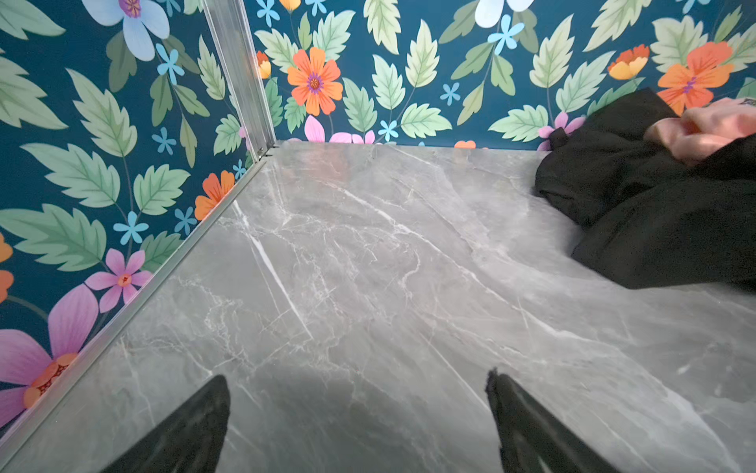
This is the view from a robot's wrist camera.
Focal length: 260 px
Along the approach direction, how far is the black garment seen at (665, 217) past the fingertips (centimeters)? Just the number.
12.0
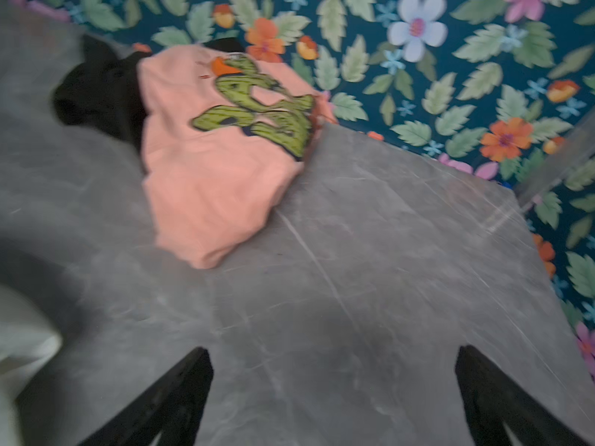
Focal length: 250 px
Along the approach direction, how far is the cloth seen at (231, 126) past the fingertips (centimeters)? Just the number.
24.6
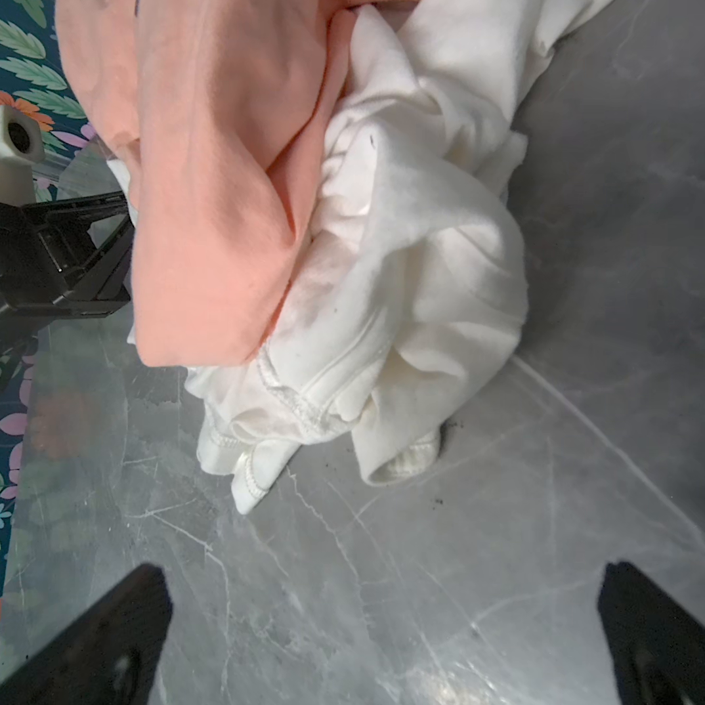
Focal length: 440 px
Along the approach direction, how far is the cloth seen at (205, 48) past the fingertips (centimeters)? Just the number.
8.1
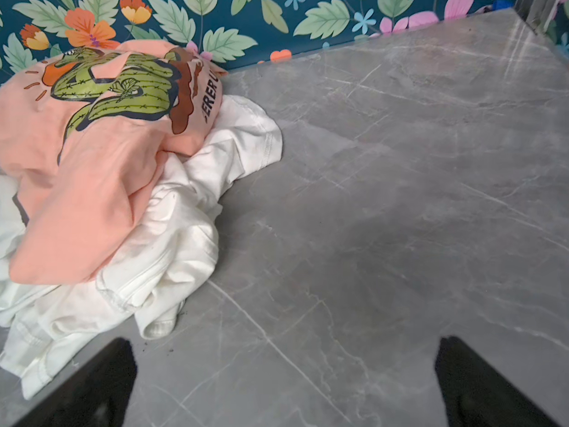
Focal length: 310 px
Along the approach direction, how far is the cloth seen at (84, 161) past the fingertips (centimeters)? Just the number.
17.2
